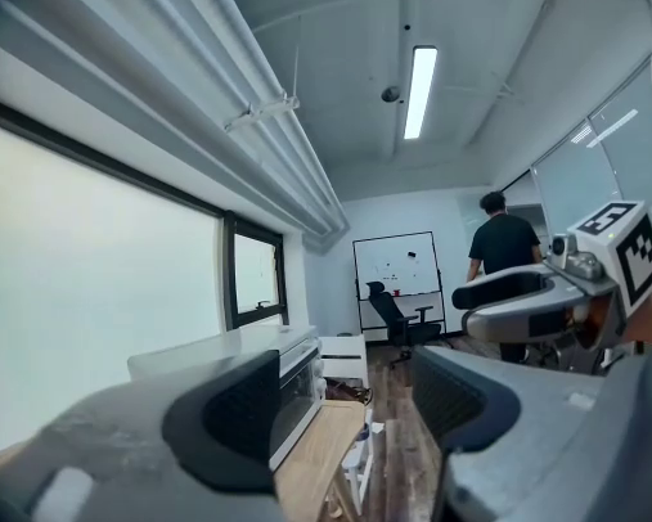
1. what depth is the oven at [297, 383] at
20.1 inches
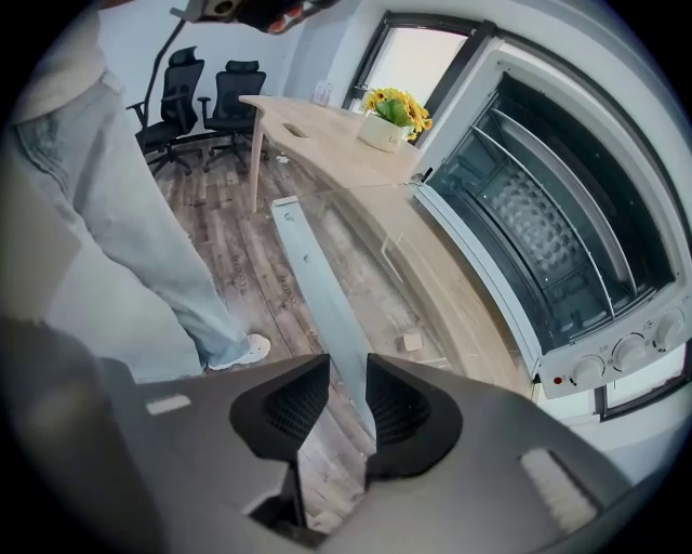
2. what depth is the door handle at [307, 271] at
5.3 inches
